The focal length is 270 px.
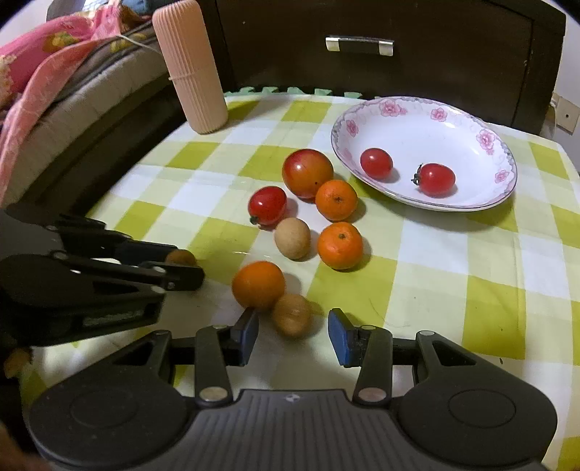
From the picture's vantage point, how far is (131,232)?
0.801 feet

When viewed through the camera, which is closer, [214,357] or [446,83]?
[214,357]

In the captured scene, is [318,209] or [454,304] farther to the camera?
[318,209]

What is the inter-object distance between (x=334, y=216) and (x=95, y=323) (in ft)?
0.573

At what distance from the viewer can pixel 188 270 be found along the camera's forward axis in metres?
0.173

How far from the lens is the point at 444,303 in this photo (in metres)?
0.163

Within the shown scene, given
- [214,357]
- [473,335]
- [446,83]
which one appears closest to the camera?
[214,357]

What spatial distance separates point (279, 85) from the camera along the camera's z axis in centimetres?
38.4

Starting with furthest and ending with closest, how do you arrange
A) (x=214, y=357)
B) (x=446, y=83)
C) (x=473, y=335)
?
(x=446, y=83), (x=473, y=335), (x=214, y=357)

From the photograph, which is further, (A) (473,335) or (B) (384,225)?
(B) (384,225)

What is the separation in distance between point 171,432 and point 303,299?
0.128 m

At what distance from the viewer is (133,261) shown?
0.176 m

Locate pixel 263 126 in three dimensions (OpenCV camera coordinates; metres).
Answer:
(-0.037, -0.161, 0.320)

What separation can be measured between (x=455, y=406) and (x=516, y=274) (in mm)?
181

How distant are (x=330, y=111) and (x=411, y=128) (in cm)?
11.2

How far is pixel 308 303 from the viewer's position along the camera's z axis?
16.5cm

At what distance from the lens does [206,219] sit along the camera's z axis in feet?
0.786

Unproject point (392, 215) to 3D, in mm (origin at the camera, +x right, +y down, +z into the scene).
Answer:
(82, -30, 211)

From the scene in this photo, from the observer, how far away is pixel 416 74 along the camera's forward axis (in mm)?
276

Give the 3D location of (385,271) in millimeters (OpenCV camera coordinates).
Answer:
(66, 14, 186)

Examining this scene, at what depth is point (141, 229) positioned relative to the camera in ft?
0.799

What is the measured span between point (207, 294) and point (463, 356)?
0.173 meters

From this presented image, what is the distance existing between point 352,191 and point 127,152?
12.98 inches
